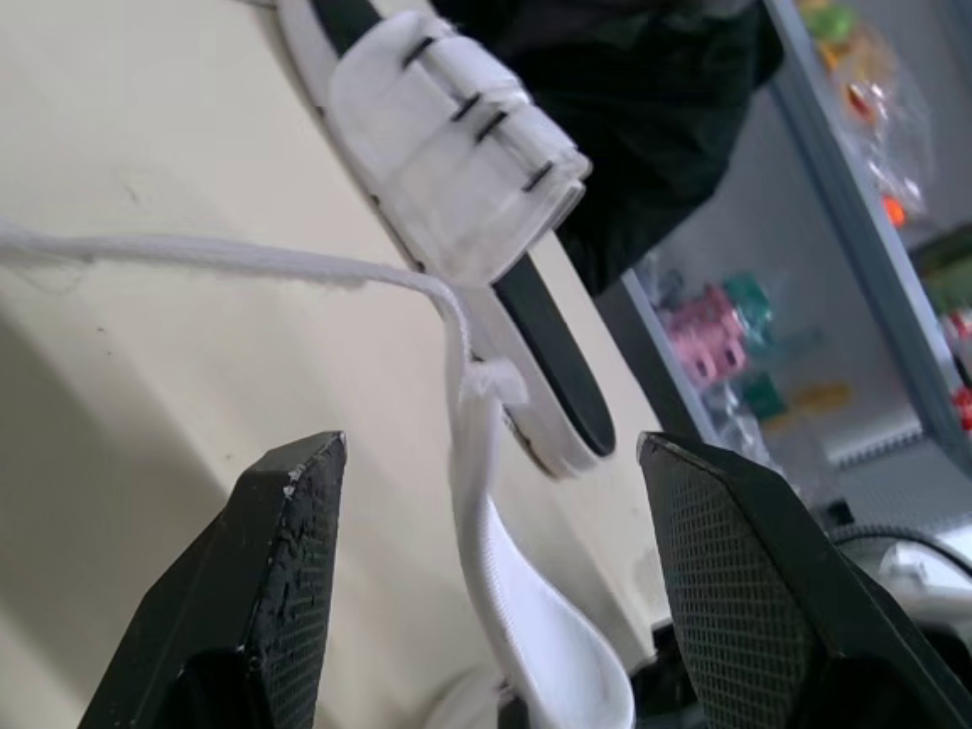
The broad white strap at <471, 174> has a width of 4.2 inches.
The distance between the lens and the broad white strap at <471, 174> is 10.8 inches.
